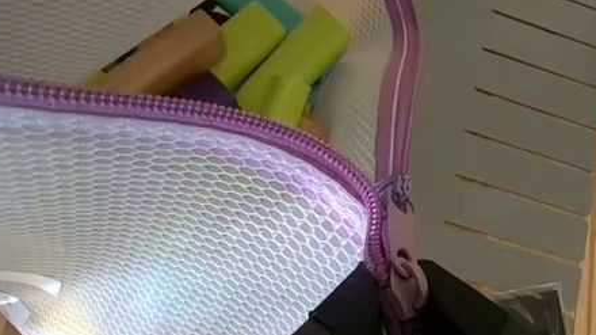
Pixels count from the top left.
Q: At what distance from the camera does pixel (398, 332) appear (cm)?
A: Close to 8.7 centimeters.
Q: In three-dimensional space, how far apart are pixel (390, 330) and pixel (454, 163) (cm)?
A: Roughly 21.9 centimeters.
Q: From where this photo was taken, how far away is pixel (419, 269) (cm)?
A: It's roughly 9.1 centimeters from the lens.
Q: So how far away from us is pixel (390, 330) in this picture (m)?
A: Somewhere near 0.087 meters.
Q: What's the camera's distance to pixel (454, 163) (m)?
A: It's 0.285 meters away.
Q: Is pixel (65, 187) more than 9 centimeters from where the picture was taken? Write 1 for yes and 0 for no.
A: 1
